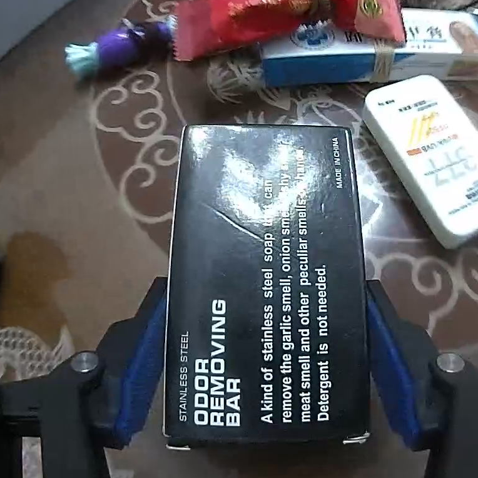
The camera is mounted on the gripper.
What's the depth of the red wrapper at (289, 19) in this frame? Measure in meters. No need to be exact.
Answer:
0.18m
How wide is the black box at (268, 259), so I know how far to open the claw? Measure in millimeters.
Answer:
57mm
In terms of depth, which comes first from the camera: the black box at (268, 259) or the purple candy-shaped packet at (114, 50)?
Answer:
The black box
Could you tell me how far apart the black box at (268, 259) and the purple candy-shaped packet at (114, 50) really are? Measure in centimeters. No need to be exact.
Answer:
18cm
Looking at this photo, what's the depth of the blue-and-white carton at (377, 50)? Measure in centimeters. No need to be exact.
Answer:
18cm
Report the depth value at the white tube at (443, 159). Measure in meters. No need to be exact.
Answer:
0.16m
